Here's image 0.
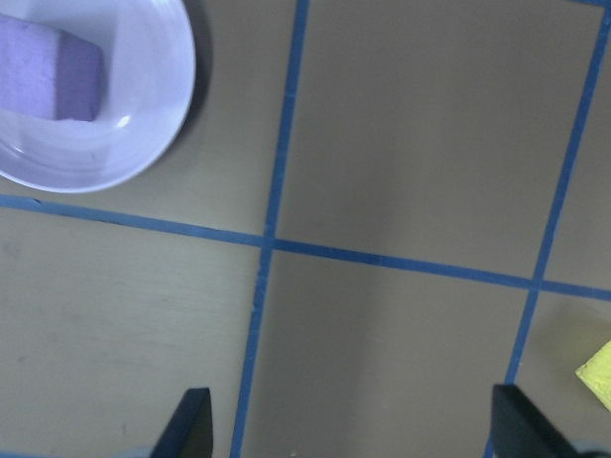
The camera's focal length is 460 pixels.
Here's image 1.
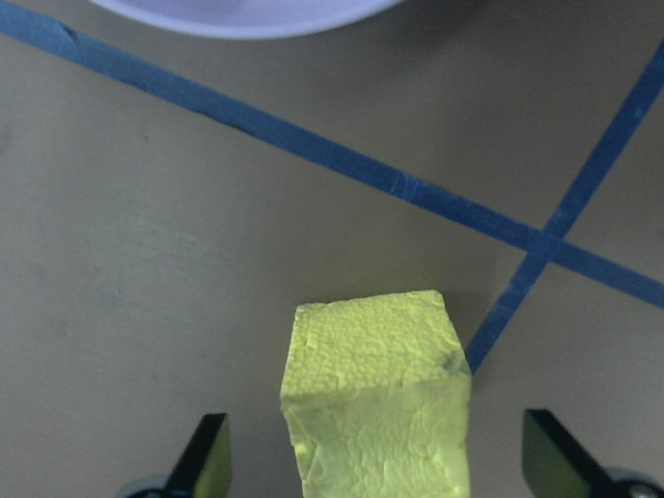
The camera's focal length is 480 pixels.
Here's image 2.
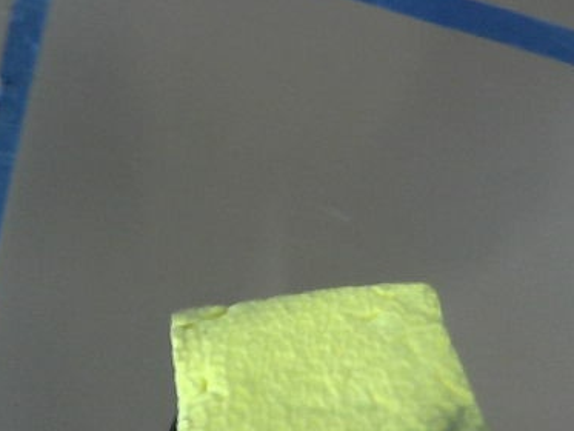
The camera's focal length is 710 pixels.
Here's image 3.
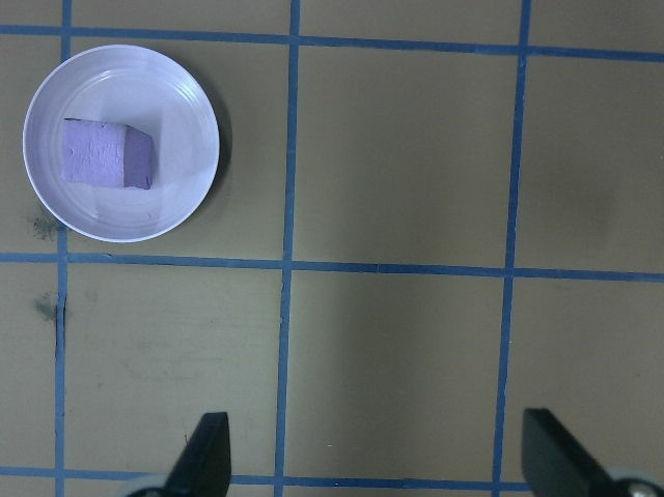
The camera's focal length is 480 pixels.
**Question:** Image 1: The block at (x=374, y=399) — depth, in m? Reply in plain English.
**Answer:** About 0.147 m from the camera.

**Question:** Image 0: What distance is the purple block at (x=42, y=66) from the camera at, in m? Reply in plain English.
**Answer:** 0.298 m.

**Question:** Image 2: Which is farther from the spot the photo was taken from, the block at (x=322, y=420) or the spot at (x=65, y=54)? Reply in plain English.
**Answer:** That would be the spot at (x=65, y=54).

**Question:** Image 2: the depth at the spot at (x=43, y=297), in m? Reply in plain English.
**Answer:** It's roughly 0.239 m from the lens.

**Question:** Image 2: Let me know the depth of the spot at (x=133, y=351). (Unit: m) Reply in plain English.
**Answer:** Roughly 0.251 m from the viewpoint.

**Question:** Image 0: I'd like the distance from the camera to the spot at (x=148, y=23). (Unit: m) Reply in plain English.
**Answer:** It's about 0.349 m away.

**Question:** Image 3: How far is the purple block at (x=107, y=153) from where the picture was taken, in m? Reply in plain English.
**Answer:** The camera is 0.447 m from the purple block at (x=107, y=153).

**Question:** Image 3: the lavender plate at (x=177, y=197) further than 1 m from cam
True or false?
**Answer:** False.

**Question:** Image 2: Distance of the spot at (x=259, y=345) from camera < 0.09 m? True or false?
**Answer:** False.

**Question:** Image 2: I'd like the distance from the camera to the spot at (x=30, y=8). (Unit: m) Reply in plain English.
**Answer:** Maybe 0.201 m.

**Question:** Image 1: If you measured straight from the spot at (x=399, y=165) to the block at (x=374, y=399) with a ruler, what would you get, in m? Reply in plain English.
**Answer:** approx 0.084 m

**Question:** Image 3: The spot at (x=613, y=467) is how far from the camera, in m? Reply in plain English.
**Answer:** 0.531 m.

